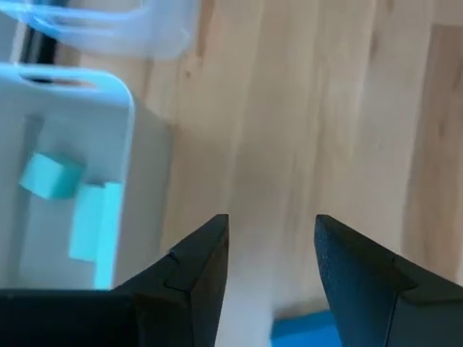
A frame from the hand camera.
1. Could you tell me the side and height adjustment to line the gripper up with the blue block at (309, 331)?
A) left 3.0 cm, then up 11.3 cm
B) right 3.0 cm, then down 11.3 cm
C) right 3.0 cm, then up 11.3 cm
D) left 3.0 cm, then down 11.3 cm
B)
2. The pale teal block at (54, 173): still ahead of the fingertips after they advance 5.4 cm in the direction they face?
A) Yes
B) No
A)
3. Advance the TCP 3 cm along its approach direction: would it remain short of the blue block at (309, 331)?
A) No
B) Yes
B)
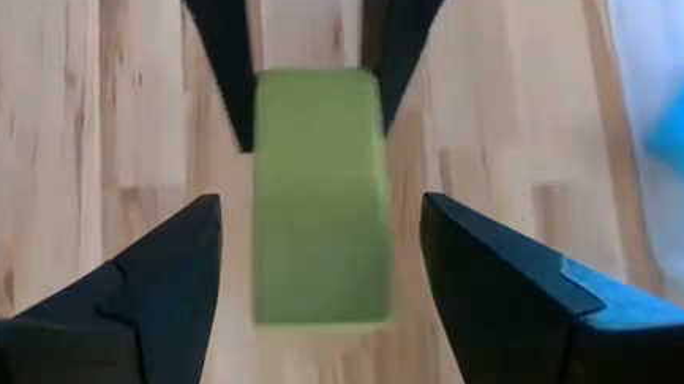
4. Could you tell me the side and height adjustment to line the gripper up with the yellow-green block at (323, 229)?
Left 0.1 cm, then down 0.4 cm.
